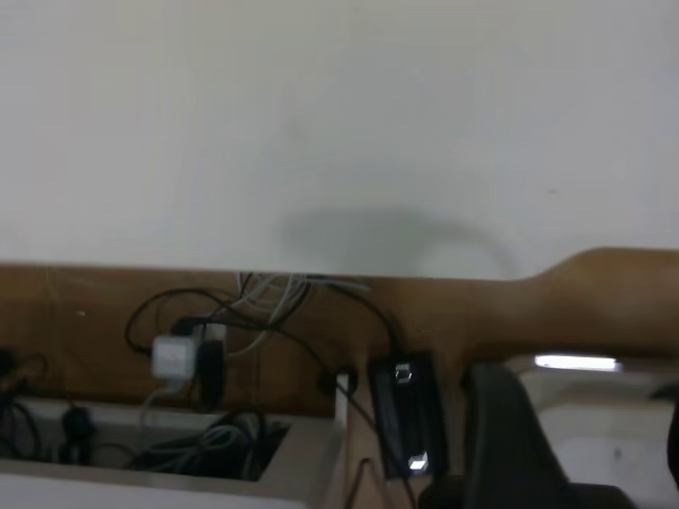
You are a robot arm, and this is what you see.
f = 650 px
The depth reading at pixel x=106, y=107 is 18.4 inches.
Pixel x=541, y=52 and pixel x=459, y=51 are 2.1 inches apart.
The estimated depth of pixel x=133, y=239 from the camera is 18.6 inches.
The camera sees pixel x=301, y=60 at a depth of 17.6 inches.
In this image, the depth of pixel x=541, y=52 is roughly 16.9 inches.
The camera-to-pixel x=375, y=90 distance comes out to 17.4 inches.
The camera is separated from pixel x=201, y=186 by 18.2 inches.
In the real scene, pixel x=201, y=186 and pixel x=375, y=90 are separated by 5.5 inches, point to point.
